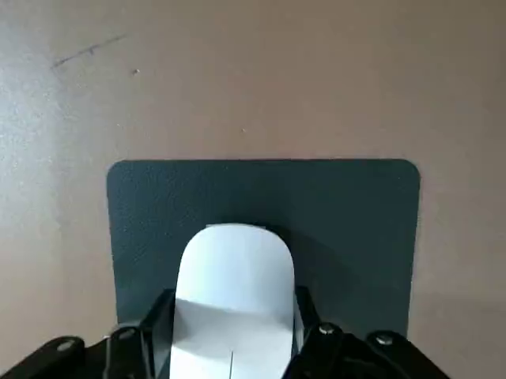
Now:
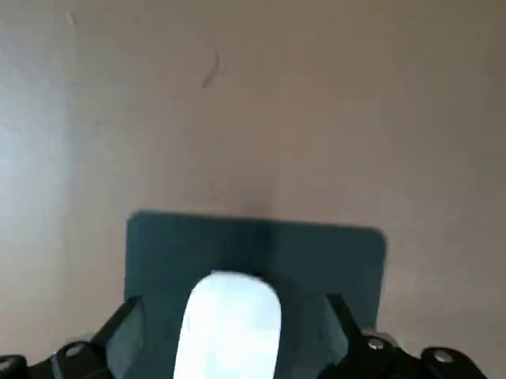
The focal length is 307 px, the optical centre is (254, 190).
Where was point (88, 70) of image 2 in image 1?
out of view
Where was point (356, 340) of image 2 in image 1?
on the gripper
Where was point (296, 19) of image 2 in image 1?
out of view
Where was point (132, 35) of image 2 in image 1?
out of view
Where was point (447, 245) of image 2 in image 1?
out of view
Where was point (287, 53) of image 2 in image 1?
out of view
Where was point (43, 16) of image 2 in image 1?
out of view
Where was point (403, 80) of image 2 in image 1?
out of view
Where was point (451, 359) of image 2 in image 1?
on the gripper
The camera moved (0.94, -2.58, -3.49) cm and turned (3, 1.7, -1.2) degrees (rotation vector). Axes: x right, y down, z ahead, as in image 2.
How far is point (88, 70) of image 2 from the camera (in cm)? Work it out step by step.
In image 1: out of view, so can't triangulate
Depth by eye ≈ 18.2 cm
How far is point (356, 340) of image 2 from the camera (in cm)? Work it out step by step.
In image 1: it moves with the camera, so can't triangulate
Depth by eye ≈ 10.1 cm
